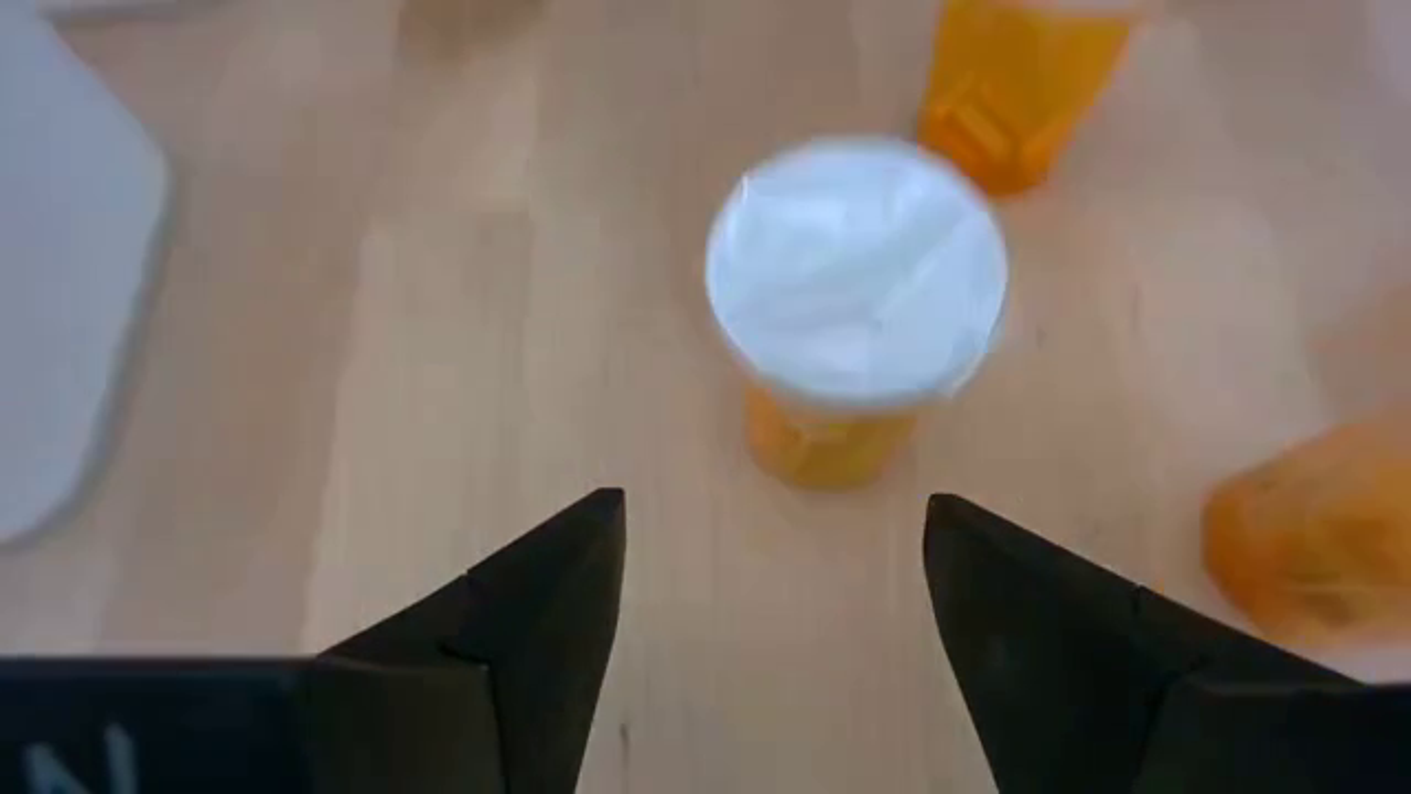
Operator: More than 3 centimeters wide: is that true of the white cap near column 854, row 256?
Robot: yes
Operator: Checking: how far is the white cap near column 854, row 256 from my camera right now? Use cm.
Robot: 10.8 centimeters
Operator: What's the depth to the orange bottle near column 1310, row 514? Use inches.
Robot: 5.1 inches
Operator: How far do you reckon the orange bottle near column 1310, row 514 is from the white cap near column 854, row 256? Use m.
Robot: 0.100 meters
